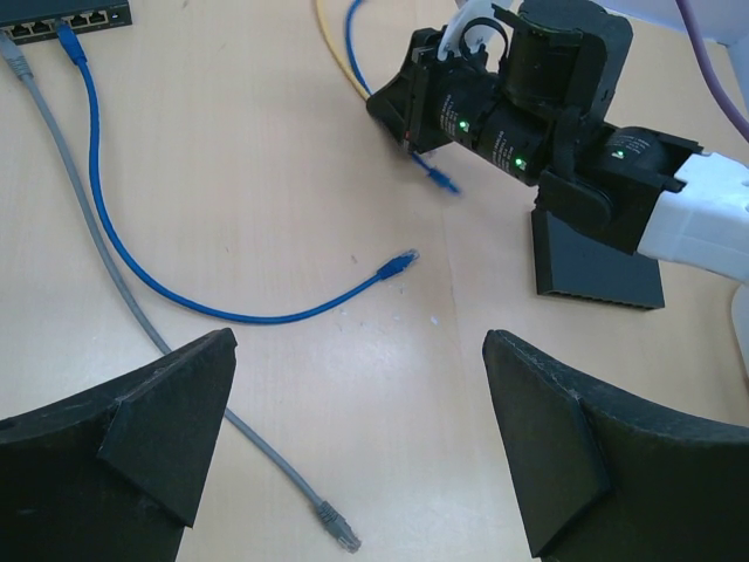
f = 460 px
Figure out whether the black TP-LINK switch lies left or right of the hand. left
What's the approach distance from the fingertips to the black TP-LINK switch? approx. 309 millimeters
